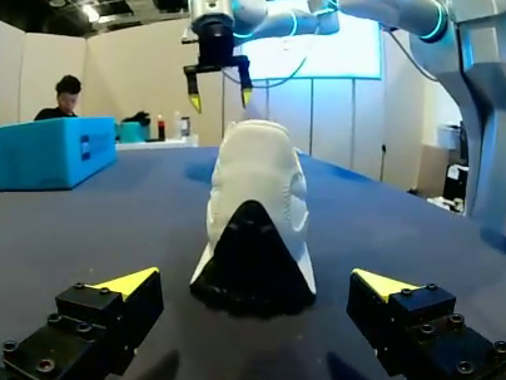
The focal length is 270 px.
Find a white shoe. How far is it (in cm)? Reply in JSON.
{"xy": [254, 266], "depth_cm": 15.5}
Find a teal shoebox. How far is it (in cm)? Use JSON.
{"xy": [54, 153], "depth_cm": 40.2}
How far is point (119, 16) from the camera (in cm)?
399.0
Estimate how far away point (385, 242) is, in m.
0.264
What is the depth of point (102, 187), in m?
0.456
